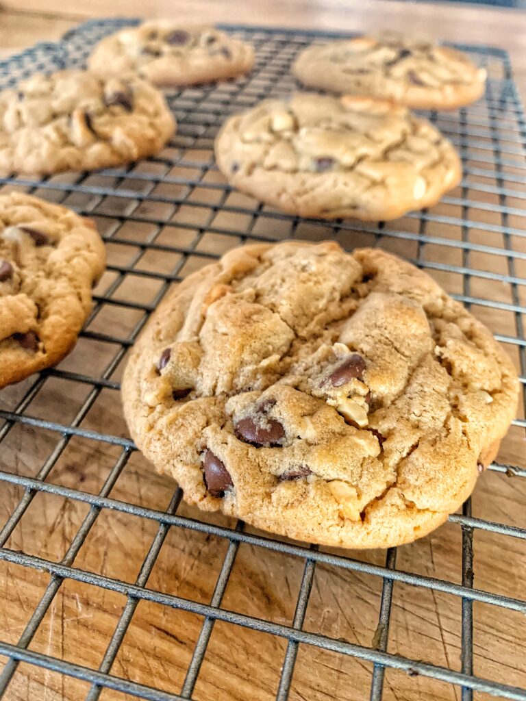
larger camera distance the surface at (3, 335) or the surface at (281, 524): surface at (3, 335)
the golden brown cookie at pixel (318, 392) depth (from camera) (inches): 7.1
lens-to-chocolate chip at pixel (215, 474) distance (inches): 6.8
the surface at (294, 517) z-depth (inches): 6.6
distance from camera to the surface at (274, 485) (inches): 6.7
